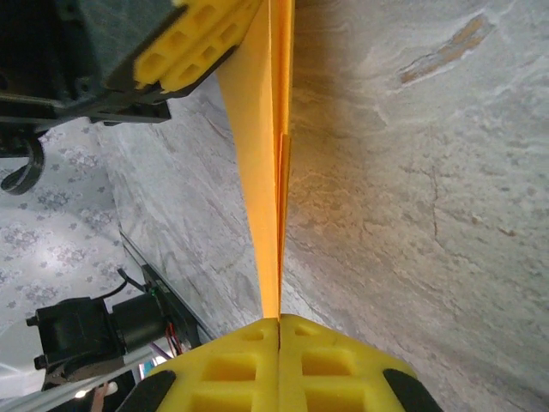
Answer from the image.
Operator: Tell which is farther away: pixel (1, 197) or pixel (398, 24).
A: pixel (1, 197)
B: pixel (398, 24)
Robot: A
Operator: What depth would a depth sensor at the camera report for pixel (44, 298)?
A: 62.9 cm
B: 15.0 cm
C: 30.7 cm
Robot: A
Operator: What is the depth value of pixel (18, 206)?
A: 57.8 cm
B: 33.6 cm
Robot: A
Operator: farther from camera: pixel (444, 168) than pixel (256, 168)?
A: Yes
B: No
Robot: B
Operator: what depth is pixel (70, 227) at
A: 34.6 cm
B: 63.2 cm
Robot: B
